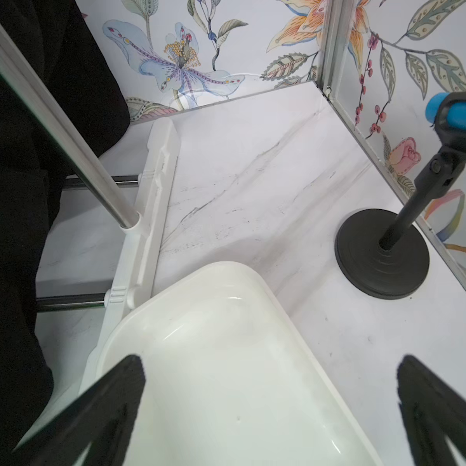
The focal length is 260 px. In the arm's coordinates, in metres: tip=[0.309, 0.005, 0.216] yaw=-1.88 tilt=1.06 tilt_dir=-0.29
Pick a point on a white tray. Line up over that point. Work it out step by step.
White tray: at (242, 400)
Where the gripper would land: (274, 397)
Offset right in the picture ≈ -0.033 m
Offset up in the picture ≈ -0.003 m
Picture right, in the arm's axes = (cos(yaw), sin(yaw)) = (cos(-1.88), sin(-1.88)) = (-0.304, -0.953)
Picture up, in the arm's axes = (-sin(yaw), cos(yaw)) = (0.953, -0.304)
Move = offset right * picture right + offset up * picture up = -0.033 * (-0.304, -0.953) + (-0.003) * (0.953, -0.304) = (0.007, 0.032) m
New position = tip + move = (0.309, 0.005) + (0.007, 0.032) = (0.316, 0.037) m
Length of the move = sqrt(0.007^2 + 0.032^2) = 0.033 m
Lined up before the move (within 0.02 m)? 0.033 >= 0.02, so no
